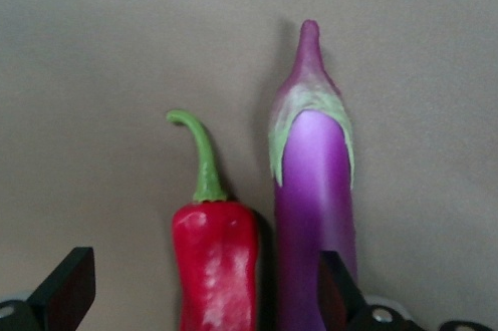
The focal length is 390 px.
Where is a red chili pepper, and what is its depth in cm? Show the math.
Location: (215, 288)
Endpoints: (172, 238), (259, 234)
Apparent size = √((259 − 172)² + (238 − 234)²) = 87 px
Actual size ≈ 4.0 cm
Distance from the camera = focal length × actual size / apparent size = 390 × 4.0 / 87 = 17.9 cm
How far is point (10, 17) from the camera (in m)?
0.204
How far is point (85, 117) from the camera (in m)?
0.205
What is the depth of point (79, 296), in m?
0.137
